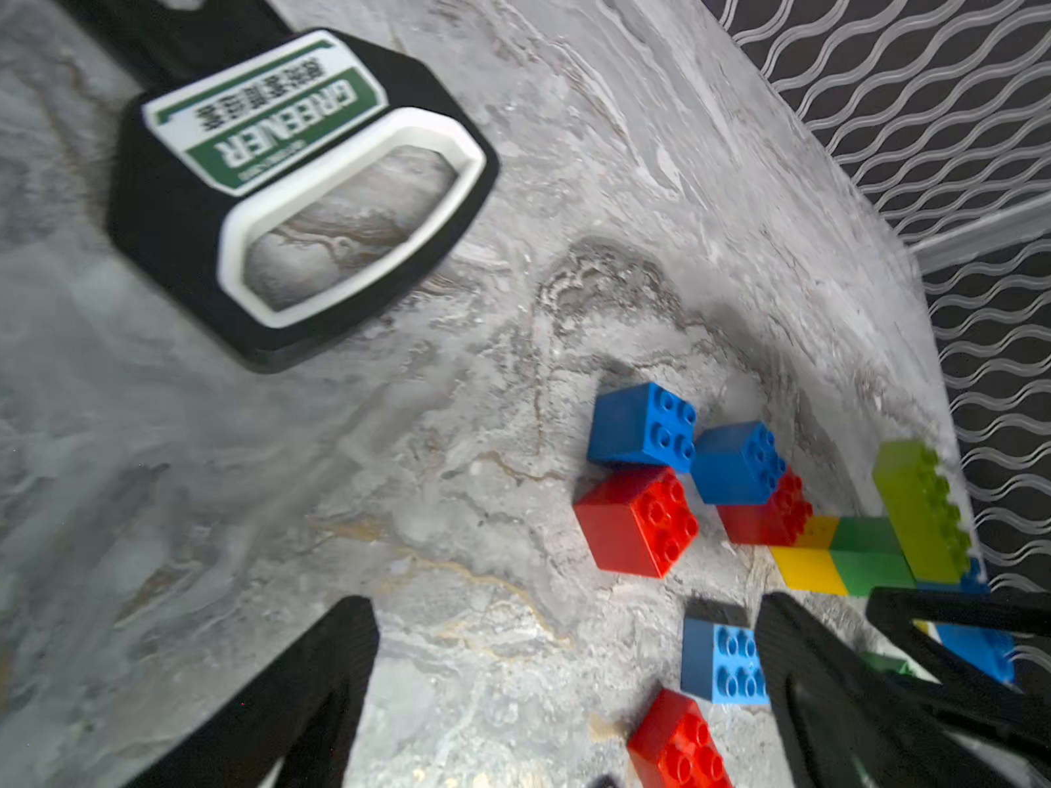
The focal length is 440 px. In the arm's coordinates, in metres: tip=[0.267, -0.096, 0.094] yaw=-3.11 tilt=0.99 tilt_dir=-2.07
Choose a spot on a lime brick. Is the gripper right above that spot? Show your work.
Lime brick: pixel (918, 518)
Spot straight below the gripper: (430, 591)
Offset right in the image ≈ 0.219 m
Offset up in the image ≈ 0.024 m
Image right, in the arm's axes = (cos(yaw), sin(yaw)) = (cos(-3.11), sin(-3.11)) = (-1.000, -0.032)
Image up, in the arm's axes = (-sin(yaw), cos(yaw)) = (0.032, -1.000)
Move = offset right * image right + offset up * image up = 0.219 * (-1.000, -0.032) + 0.024 * (0.032, -1.000) = (-0.218, -0.031) m
Goal = tip + move = (0.267, -0.096) + (-0.218, -0.031) = (0.049, -0.127) m
Length of the move = sqrt((-0.218)^2 + (-0.031)^2) = 0.220 m
Lined up (within 0.02 m)? 0.220 >= 0.02, so no
